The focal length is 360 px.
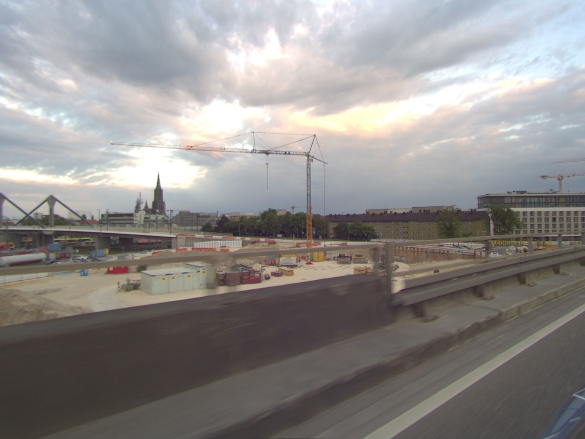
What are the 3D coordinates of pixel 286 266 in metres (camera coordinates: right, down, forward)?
(-1.15, 9.06, 72.54)

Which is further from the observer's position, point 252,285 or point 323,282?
point 252,285

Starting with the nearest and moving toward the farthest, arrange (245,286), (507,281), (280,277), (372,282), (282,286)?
(507,281) < (282,286) < (372,282) < (245,286) < (280,277)

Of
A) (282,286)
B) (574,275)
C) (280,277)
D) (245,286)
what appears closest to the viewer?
(574,275)

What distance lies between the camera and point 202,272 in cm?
5741

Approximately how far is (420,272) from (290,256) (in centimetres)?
2604

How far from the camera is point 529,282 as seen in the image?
287 inches

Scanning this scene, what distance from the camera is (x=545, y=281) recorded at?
7564 mm

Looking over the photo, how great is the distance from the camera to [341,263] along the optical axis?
79567 mm

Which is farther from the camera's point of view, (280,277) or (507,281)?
(280,277)

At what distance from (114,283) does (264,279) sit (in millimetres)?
31785

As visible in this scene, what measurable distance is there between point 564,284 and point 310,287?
41981 mm

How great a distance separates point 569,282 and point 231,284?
5510 centimetres

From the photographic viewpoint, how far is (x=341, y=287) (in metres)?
51.4

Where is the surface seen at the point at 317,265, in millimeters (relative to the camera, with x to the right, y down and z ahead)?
(5242, 9367, 75813)

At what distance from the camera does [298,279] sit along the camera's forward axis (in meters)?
59.1

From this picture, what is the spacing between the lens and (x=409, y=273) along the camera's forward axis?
66.8 metres

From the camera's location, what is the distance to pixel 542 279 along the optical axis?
787 centimetres

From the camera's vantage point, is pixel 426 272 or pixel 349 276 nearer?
pixel 349 276

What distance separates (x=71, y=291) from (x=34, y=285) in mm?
23286

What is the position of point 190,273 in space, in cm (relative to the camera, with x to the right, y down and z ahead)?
(-1580, 817, 5634)

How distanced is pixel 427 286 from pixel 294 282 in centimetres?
1999

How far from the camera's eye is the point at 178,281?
2169 inches
